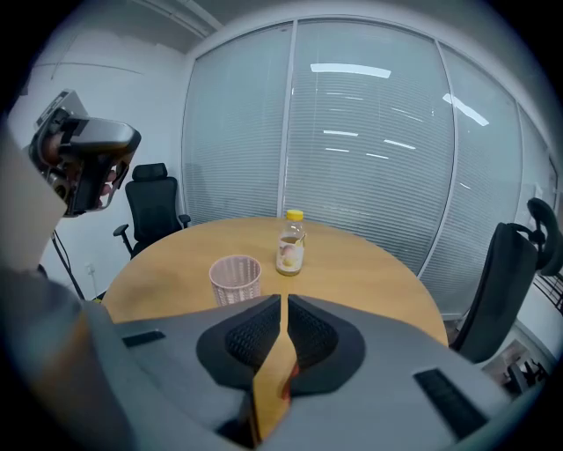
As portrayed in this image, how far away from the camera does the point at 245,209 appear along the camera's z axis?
101.9 centimetres

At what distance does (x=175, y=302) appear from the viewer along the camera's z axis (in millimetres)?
215

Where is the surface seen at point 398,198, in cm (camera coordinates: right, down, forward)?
(68.5, -17.5, 64.0)

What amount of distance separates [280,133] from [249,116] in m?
0.282

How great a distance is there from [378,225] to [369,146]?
1.573 feet

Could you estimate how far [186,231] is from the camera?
1.813ft

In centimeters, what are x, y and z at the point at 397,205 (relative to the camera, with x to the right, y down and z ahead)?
(68.7, -13.5, 65.3)

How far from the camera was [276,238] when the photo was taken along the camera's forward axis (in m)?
0.573

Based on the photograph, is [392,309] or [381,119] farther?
[381,119]

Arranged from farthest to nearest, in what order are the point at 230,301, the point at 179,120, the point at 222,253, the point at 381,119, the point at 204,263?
1. the point at 179,120
2. the point at 381,119
3. the point at 222,253
4. the point at 204,263
5. the point at 230,301

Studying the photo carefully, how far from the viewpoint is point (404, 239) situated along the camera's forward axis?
69.0 centimetres

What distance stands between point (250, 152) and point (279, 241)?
805mm

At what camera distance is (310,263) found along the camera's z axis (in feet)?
1.349

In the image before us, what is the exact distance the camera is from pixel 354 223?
0.784 meters

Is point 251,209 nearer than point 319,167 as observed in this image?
No

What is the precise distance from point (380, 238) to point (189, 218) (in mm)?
1483

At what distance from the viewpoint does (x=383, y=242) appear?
0.751m

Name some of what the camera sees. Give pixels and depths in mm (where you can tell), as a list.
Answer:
- basket (235, 278): 251 mm
- pencil (287, 377)
